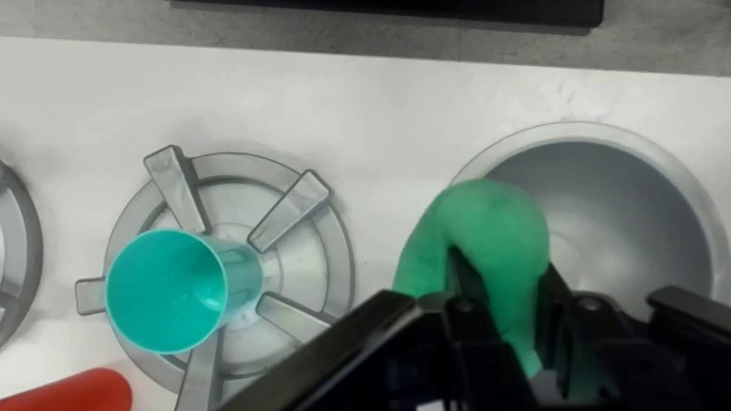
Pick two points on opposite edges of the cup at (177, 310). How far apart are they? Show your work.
Physical size ≈ 5.7 cm
Edge pixels: (168, 353), (193, 234)
Size in the image = √((193 − 168)² + (353 − 234)²) = 122 px
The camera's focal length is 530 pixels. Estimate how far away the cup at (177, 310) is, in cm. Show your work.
Depth = focal length × physical size / size in the image = 530 × 5.7 / 122 = 24.8 cm
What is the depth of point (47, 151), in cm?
29.7
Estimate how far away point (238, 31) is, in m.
0.733
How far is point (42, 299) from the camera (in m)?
0.301
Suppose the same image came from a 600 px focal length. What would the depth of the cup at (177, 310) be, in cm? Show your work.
Depth = focal length × physical size / size in the image = 600 × 5.7 / 122 = 28.0 cm
